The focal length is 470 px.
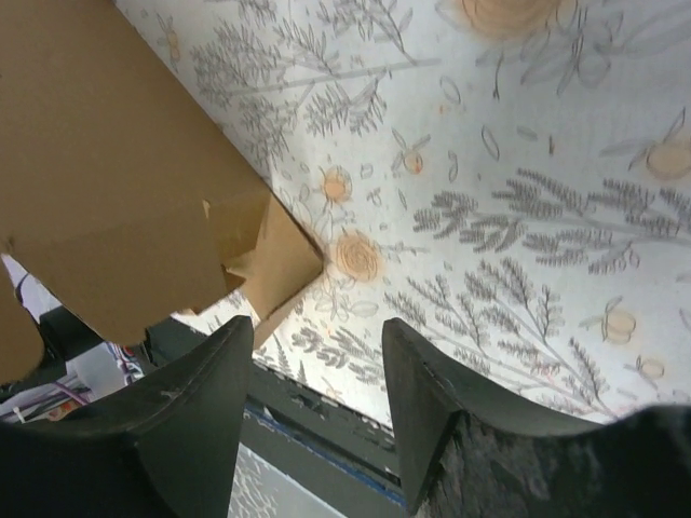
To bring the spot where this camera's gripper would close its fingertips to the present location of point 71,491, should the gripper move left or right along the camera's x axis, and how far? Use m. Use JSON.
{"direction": "left", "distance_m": 0.019}

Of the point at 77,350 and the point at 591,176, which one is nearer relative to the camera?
the point at 591,176

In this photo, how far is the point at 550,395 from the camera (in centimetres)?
20.6

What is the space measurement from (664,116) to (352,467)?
0.286m

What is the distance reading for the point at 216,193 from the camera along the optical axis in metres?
0.237

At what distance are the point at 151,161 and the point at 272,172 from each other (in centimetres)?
6.5

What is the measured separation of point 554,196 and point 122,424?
159 mm

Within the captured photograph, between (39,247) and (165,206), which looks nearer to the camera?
(39,247)

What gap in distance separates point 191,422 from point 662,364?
16.8 cm

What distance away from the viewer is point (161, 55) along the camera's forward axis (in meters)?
0.280

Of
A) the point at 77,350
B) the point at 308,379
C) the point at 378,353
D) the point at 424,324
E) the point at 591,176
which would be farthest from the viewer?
the point at 77,350

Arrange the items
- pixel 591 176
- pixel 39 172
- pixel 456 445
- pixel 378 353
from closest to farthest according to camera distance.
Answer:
pixel 456 445 < pixel 591 176 < pixel 39 172 < pixel 378 353

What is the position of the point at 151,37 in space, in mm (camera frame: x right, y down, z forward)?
(-119, -135, 278)

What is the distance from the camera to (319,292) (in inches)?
10.98

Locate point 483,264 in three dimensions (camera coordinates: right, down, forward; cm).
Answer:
(5.8, 0.3, 20.0)

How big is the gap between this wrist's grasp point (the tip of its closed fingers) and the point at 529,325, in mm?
99

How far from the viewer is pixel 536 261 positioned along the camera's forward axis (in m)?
0.185

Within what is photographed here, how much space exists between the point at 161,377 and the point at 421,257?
15.1 centimetres

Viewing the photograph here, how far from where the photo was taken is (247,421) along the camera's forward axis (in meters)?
0.411

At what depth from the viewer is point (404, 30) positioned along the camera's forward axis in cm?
17.9

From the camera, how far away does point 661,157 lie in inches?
5.75

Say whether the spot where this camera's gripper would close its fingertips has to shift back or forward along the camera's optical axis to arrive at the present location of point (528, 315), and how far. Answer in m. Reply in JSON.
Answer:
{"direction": "forward", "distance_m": 0.048}

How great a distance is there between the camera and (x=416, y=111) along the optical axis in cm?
19.0

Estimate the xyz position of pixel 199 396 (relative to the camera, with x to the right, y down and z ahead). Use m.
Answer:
(-0.026, 0.024, 0.081)

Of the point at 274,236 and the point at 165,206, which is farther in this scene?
the point at 274,236

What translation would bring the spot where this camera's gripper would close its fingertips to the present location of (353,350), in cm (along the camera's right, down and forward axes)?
(1.4, 3.5, 13.1)

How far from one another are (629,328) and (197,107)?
24.5 centimetres
